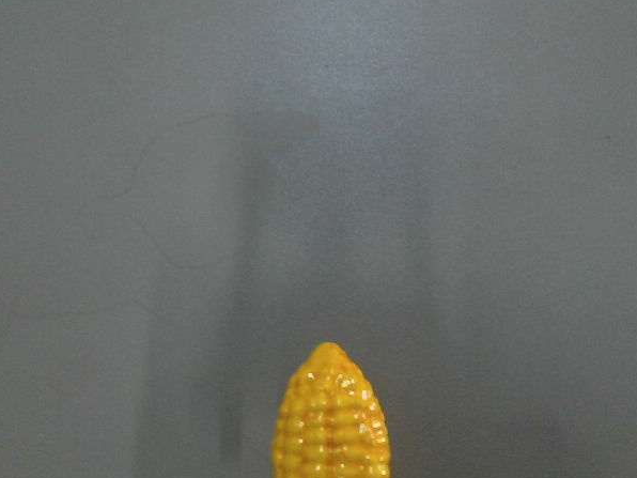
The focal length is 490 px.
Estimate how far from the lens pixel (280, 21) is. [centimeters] I'd estimate 23.3 cm.
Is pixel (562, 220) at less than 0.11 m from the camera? No
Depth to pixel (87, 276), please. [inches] 7.9 in.
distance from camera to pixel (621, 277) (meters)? I'd say 0.199 m.
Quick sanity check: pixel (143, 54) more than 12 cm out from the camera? Yes
